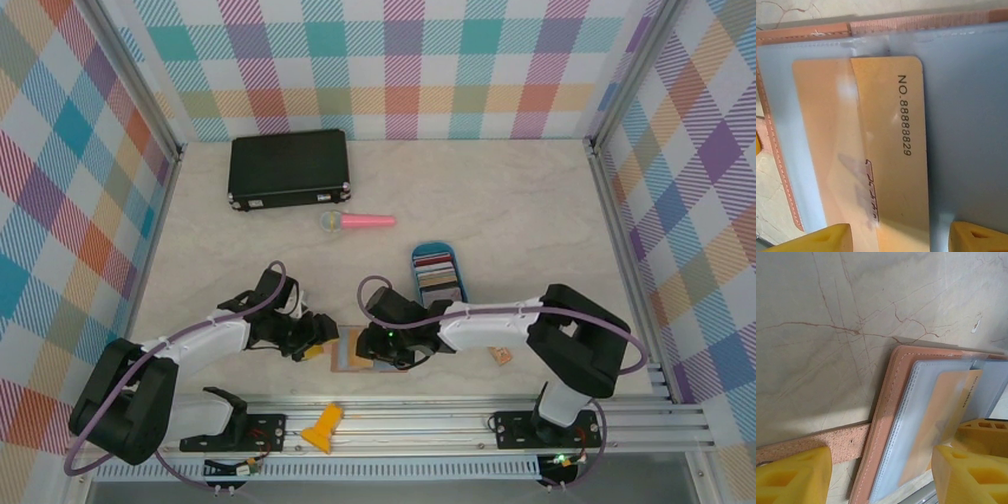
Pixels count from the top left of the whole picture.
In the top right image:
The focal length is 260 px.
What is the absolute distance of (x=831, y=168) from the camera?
0.109 meters

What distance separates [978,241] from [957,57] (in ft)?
0.168

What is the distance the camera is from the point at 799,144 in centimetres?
11.8

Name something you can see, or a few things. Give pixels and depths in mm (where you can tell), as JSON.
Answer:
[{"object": "clear pocket", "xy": [820, 197]}, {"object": "tan card", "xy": [879, 165], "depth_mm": 91}]

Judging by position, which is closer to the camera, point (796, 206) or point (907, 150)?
point (907, 150)

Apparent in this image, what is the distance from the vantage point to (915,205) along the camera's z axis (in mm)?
88

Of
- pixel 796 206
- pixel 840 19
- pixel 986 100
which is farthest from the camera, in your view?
pixel 796 206

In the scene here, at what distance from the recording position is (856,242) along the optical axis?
11.7cm

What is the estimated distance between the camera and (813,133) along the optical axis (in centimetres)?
10.8

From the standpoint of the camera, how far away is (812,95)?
0.100 meters

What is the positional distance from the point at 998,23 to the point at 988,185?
43 millimetres

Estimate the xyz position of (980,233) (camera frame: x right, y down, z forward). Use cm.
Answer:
(3.0, 3.3, 7.7)

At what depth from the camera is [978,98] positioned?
6.7 cm

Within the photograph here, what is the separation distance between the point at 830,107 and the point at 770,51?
0.037m

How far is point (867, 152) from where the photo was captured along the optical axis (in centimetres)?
9.3

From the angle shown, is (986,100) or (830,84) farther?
(830,84)

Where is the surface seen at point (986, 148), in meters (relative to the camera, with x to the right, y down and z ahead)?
(0.029, 0.006, 0.070)
